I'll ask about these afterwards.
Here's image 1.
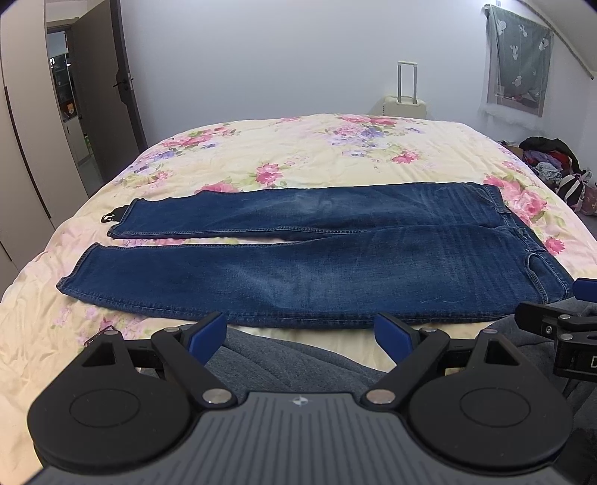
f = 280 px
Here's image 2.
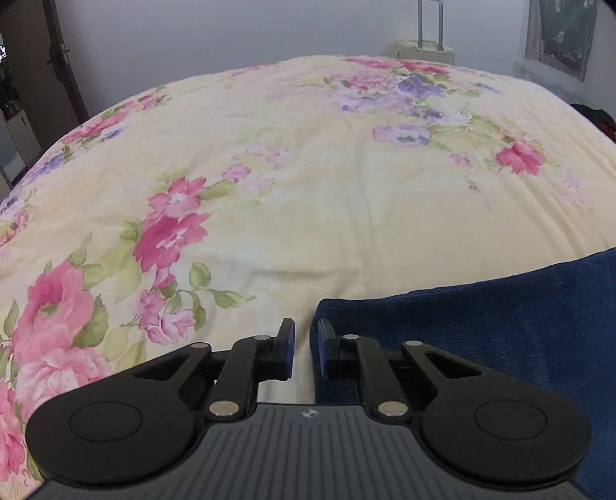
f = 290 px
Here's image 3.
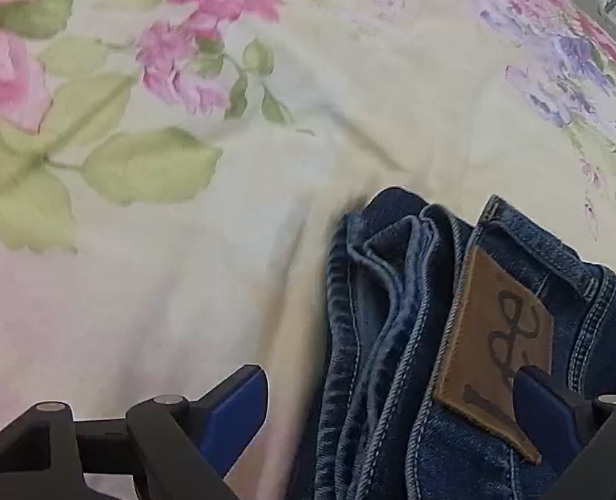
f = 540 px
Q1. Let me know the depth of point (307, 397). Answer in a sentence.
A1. Point (307, 397) is at a depth of 18.1 cm.

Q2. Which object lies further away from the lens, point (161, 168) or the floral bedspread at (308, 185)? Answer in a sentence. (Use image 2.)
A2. Of the two, point (161, 168) and the floral bedspread at (308, 185), the farther is point (161, 168).

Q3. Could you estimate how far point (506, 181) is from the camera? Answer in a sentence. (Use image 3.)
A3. The z-distance from the camera to point (506, 181) is 32.6 cm.

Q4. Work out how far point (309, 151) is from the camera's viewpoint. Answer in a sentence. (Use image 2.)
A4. Point (309, 151) is at a depth of 31.4 cm.

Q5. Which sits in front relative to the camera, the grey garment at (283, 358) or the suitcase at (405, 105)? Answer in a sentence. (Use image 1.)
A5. Weighing the grey garment at (283, 358) against the suitcase at (405, 105) for camera distance, the nearer is the grey garment.

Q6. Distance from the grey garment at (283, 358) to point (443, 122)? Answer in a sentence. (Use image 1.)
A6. From point (443, 122) to the grey garment at (283, 358) it is 135.9 cm.

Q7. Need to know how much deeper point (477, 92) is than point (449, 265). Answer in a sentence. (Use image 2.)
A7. Depth-wise, point (477, 92) exceeds point (449, 265) by 24.8 cm.

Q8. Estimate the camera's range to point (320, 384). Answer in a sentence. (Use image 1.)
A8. Looking through the camera, point (320, 384) is about 19.8 cm away.

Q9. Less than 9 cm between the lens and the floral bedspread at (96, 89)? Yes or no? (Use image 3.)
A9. No.

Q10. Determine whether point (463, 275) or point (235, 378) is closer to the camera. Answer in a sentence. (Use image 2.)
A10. The nearer to the camera, of point (463, 275) and point (235, 378), is point (235, 378).

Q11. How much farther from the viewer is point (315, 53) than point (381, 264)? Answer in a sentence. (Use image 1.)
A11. How much farther point (315, 53) is than point (381, 264) from the camera: 139.2 cm.

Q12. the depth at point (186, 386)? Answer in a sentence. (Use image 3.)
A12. Relative to the camera, point (186, 386) sits at a depth of 16.3 cm.

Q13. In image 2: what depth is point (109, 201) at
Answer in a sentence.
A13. As far as I can tell, point (109, 201) is 29.4 cm from the camera.

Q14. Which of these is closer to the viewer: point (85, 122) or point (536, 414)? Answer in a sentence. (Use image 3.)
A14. Of point (85, 122) and point (536, 414), the shallower in depth is point (536, 414).

